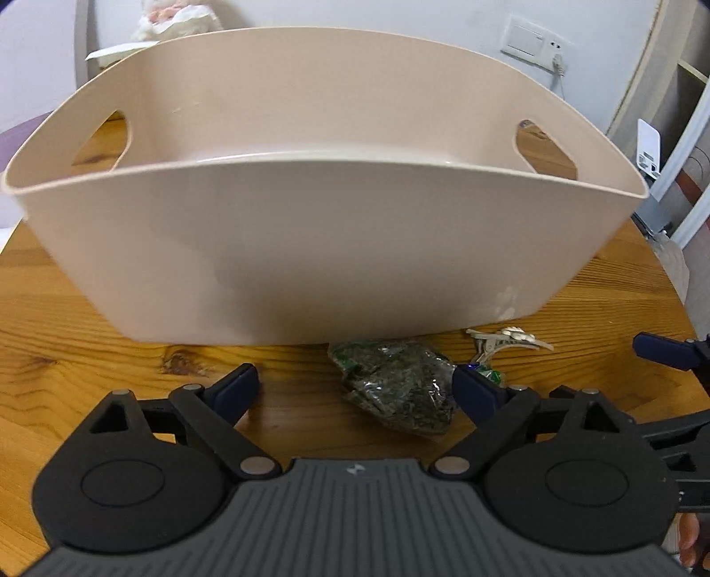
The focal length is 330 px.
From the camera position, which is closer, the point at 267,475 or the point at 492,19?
the point at 267,475

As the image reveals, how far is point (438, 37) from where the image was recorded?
0.464 metres

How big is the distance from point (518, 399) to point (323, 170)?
0.274 ft

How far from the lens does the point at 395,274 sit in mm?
116

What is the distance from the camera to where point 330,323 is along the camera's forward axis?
14.5 centimetres

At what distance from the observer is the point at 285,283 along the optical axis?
0.371 feet

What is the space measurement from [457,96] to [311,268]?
233mm

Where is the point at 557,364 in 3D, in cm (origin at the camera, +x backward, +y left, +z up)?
(-18.4, -13.3, -5.0)

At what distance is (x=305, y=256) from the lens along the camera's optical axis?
101 millimetres

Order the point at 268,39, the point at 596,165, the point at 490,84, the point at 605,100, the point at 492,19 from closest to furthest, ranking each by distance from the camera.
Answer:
the point at 596,165
the point at 268,39
the point at 490,84
the point at 492,19
the point at 605,100

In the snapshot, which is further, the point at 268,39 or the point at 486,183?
the point at 268,39

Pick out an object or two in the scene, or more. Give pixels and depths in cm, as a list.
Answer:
- crinkly dark green packet (396,389): 14.4 cm
- beige plastic basket (284,248): 9.6 cm

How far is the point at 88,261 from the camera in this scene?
88 millimetres

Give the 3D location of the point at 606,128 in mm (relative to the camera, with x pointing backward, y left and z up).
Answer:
(-603, -658, 419)

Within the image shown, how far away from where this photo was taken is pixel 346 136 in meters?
0.267

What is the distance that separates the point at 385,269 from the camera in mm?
113

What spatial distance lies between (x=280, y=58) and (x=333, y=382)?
0.754 ft
